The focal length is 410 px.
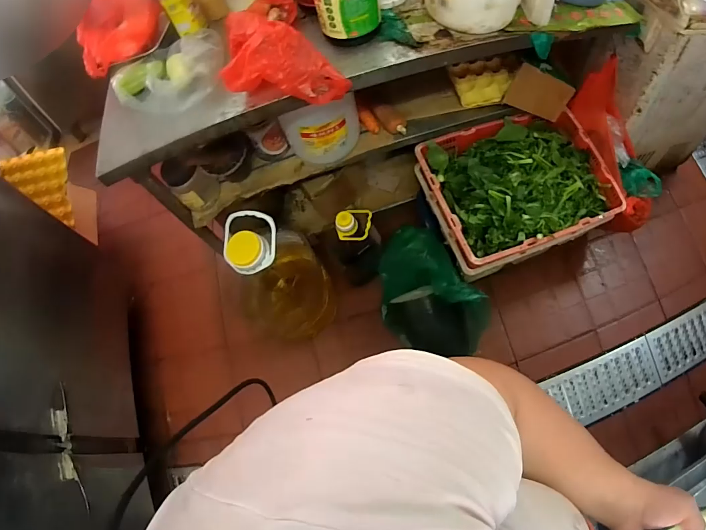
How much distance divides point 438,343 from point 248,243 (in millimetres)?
603

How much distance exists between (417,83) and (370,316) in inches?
27.95

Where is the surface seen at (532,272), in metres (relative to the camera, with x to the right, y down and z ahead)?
(0.600, 0.033, 1.292)

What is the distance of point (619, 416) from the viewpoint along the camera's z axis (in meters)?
1.089

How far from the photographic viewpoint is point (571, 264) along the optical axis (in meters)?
1.292

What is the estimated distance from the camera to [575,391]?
115.5 centimetres

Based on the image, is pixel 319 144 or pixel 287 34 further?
pixel 319 144

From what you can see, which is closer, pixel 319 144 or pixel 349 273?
pixel 319 144

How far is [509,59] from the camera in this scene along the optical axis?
0.994 metres

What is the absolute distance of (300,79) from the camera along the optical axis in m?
0.605

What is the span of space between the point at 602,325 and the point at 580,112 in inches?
27.73

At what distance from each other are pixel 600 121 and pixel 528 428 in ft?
3.064

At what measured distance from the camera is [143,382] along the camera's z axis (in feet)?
3.853

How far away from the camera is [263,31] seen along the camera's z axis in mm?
569

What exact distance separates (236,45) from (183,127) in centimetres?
18.0

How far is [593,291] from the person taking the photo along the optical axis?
4.102 feet

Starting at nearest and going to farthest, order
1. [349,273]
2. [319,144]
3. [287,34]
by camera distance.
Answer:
[287,34]
[319,144]
[349,273]

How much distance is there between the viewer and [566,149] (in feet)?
3.164

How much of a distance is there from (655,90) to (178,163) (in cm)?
117.9

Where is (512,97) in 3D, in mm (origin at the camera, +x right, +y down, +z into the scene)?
(397, -415, 915)

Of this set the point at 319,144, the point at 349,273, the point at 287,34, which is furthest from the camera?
the point at 349,273

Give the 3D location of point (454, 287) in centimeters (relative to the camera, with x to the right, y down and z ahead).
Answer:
(26.4, 5.9, 105.2)
